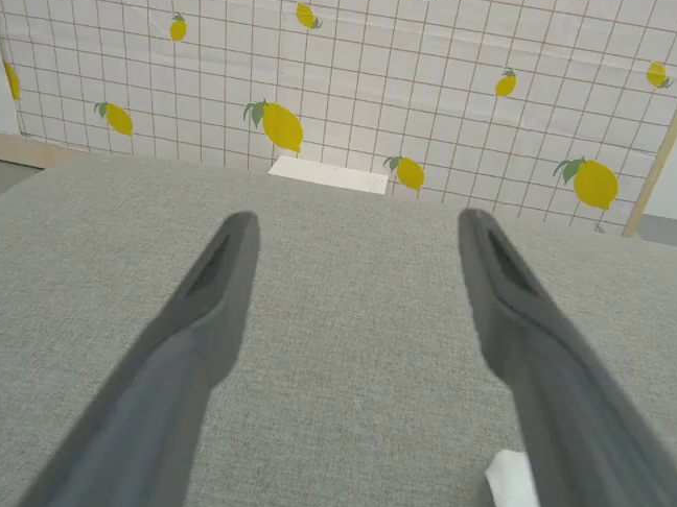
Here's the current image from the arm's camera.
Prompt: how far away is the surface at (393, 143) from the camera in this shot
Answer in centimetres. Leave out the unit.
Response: 96.1

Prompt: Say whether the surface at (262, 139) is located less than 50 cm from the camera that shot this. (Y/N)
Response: N

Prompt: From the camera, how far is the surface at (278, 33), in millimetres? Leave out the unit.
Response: 877

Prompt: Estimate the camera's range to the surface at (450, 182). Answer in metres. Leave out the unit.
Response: 0.986

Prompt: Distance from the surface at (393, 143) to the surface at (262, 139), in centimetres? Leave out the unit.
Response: 25.9

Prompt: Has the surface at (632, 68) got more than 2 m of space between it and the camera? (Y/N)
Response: N

